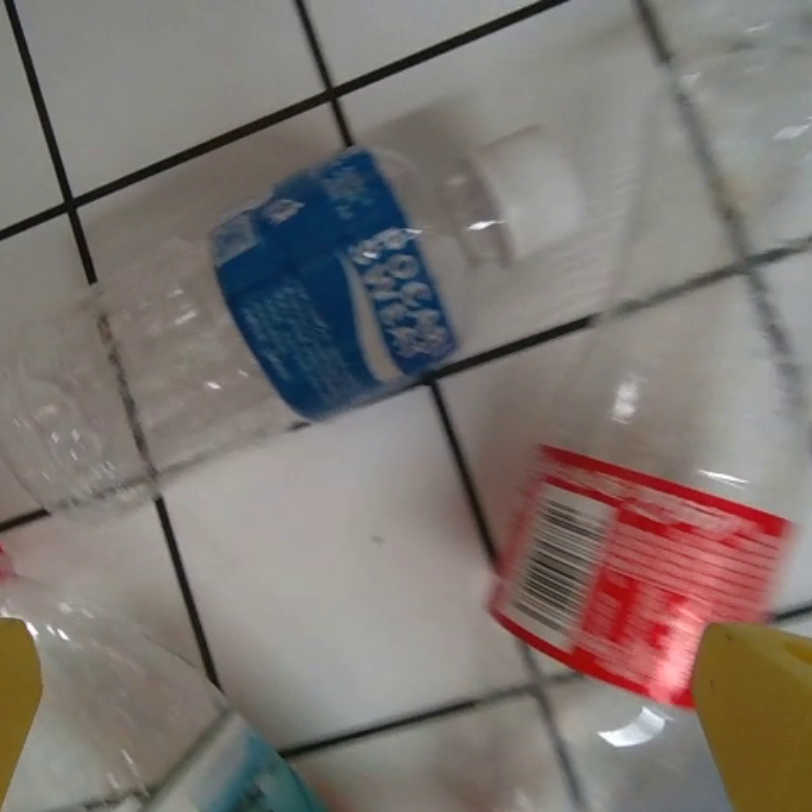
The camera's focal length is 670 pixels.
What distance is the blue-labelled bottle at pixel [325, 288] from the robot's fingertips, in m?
0.088 metres.
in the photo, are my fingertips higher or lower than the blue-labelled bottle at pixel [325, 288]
Lower.
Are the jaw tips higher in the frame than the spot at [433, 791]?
Yes.
